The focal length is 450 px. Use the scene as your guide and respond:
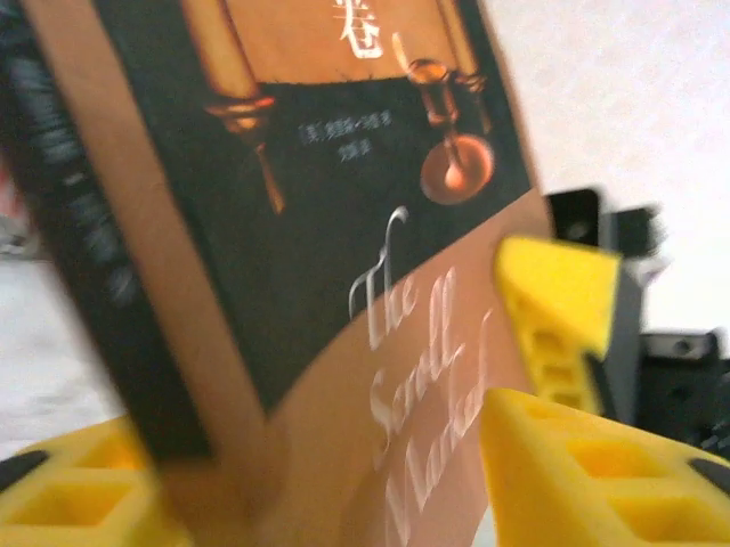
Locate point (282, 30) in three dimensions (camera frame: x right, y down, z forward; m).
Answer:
(-0.013, -0.039, 0.072)

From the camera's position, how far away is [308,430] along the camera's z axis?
0.065 m

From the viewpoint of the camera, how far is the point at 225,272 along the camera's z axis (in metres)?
0.057

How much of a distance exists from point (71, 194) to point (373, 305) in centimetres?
5.1

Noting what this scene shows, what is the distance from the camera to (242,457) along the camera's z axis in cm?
5.5

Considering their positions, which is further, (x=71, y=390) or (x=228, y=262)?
(x=71, y=390)

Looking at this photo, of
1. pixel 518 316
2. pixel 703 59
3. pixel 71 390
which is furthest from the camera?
pixel 703 59

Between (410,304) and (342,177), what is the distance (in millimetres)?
30

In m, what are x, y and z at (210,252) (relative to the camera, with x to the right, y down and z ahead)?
(-0.019, -0.002, 0.055)

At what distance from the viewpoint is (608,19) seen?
20.85 inches

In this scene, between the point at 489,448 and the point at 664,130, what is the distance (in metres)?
0.569

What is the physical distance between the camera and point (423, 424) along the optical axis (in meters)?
0.090

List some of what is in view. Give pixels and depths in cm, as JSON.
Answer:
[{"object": "cover", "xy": [342, 261], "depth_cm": 7.6}]

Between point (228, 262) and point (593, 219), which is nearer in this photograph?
point (228, 262)

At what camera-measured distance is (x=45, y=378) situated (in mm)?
287

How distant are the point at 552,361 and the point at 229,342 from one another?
0.103 m

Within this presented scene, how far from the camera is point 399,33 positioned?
0.334 ft

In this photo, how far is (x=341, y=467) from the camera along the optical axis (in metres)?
0.069
